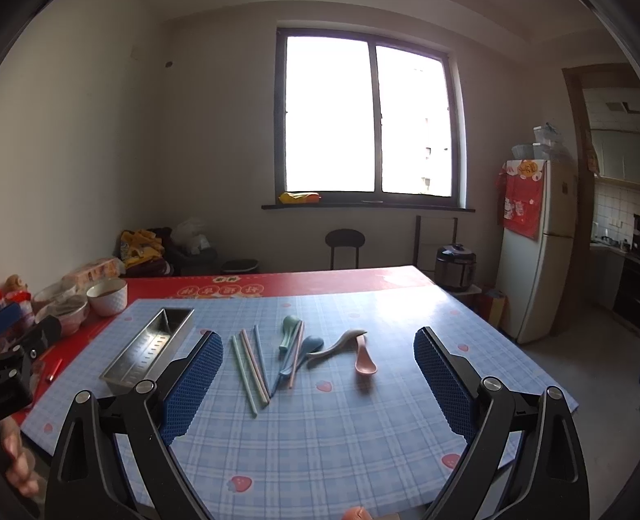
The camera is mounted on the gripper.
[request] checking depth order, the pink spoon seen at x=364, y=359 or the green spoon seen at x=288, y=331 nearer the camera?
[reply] The pink spoon
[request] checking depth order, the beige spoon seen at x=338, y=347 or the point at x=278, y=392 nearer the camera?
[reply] The point at x=278, y=392
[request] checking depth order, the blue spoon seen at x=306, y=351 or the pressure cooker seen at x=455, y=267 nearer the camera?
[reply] The blue spoon
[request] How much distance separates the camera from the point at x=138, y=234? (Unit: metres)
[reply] Approx. 1.073 m
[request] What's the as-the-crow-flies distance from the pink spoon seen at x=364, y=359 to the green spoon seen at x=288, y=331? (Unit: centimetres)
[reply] Approx. 17.7 cm
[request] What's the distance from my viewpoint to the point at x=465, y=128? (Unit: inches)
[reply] Approx. 59.0 in
